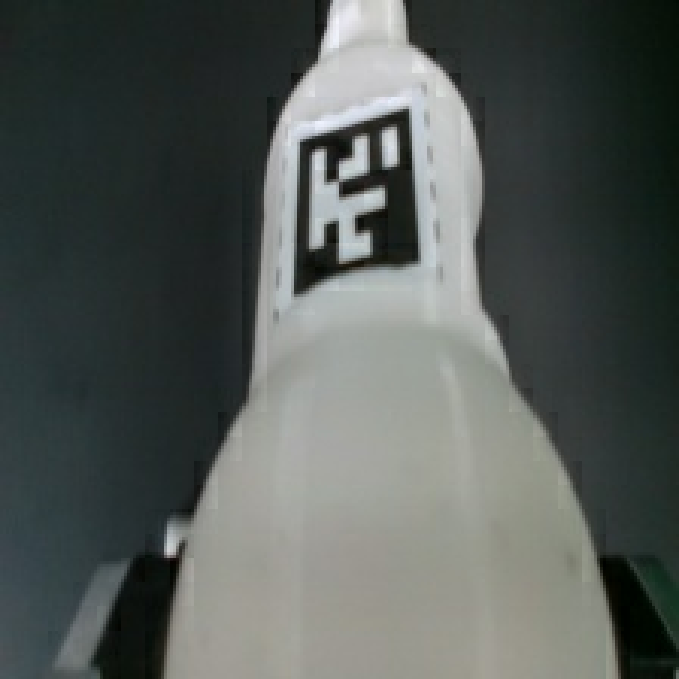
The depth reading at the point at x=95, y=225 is 19.2 cm.
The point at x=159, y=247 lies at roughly 19.4 cm from the camera.
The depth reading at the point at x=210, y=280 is 19.5 cm.
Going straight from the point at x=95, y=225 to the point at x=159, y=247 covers 2.5 cm.
